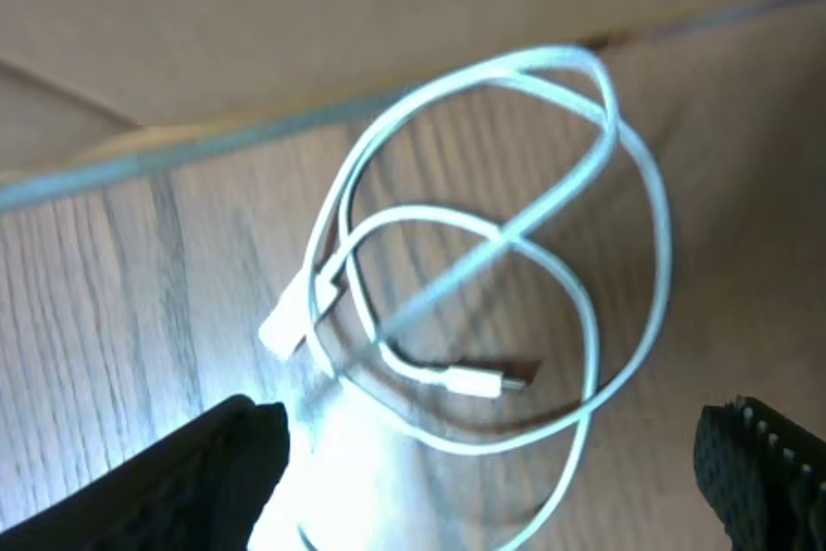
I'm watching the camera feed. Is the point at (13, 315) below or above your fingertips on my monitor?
above
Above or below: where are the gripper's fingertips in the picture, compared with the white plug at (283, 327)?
below
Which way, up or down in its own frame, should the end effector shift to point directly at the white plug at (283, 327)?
down
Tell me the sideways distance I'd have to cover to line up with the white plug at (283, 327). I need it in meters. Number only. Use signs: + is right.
-0.068
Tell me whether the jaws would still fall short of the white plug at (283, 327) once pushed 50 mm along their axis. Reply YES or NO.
YES
